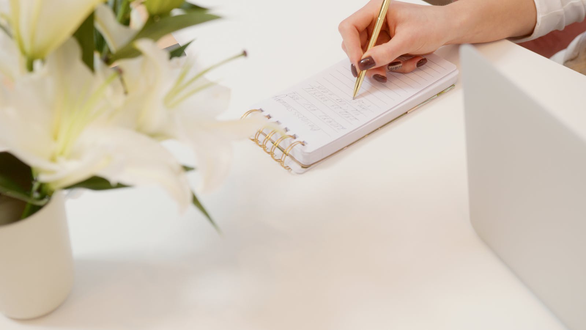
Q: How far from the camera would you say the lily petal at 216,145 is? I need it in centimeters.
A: 45.0
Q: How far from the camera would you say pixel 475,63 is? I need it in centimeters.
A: 51.3
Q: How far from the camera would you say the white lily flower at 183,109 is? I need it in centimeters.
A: 46.5
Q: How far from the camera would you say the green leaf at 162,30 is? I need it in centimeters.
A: 45.4
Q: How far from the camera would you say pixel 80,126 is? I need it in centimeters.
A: 43.6
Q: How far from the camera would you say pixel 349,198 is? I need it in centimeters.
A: 67.5
